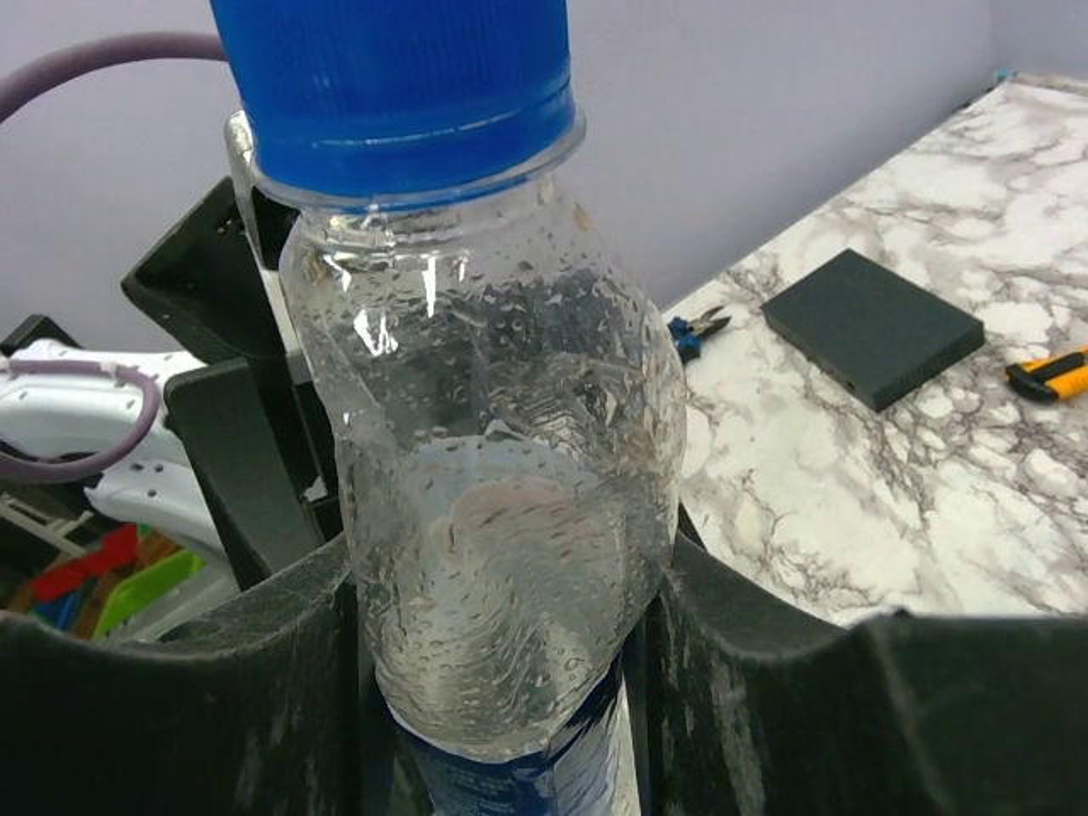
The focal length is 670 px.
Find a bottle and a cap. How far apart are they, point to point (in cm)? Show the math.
Bottle: pixel (497, 369), depth ≈ 7.5 cm
Cap: pixel (376, 97), depth ≈ 6.3 cm
Gap in the image plane ≈ 2.7 cm
Depth gap = 7.5 − 6.3 = 1.2 cm
Total distance = √(gap in the image plane² + depth gap²) = √(2.7² + 1.2²) = 3.0 cm
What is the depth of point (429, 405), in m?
0.075
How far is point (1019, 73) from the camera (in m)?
0.711
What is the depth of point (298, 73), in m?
0.063
